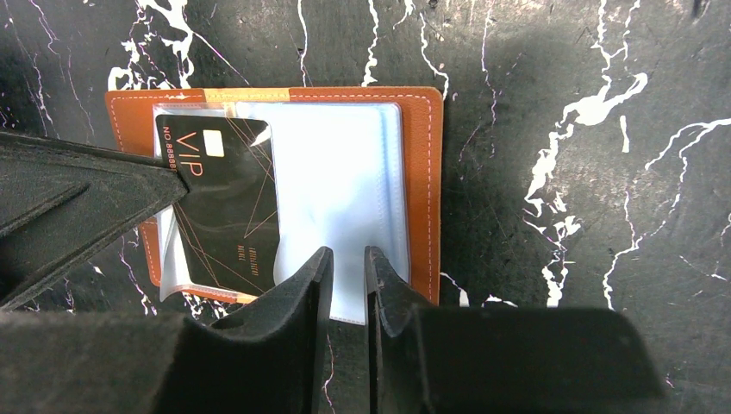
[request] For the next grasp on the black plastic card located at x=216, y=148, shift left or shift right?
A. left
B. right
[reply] A
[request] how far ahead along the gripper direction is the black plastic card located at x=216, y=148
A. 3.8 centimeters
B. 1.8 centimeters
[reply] A
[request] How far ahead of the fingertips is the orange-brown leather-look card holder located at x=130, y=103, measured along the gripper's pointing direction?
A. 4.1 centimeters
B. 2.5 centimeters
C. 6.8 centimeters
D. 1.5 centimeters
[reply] C
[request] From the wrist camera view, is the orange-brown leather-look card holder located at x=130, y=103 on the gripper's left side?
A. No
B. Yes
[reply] B
